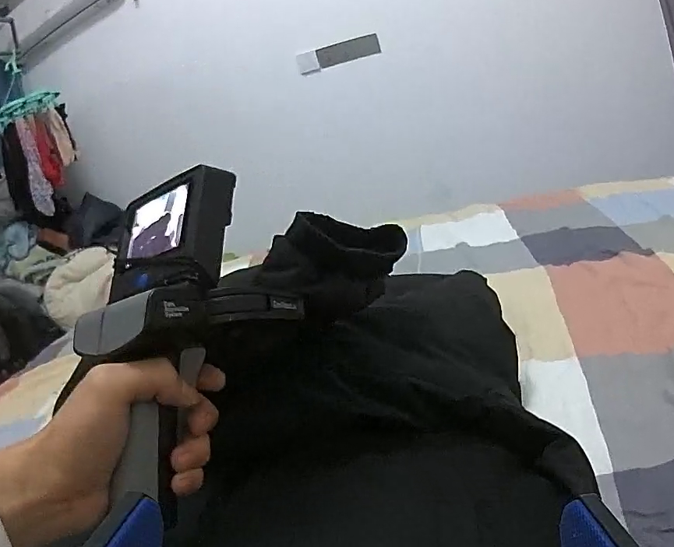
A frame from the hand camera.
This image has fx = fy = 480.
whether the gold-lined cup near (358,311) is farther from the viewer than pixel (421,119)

I can't find the gold-lined cup in this picture.

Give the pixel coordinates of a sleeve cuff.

(337,250)

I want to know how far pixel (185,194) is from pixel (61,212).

7.3 feet

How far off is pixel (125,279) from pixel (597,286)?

1.8 feet

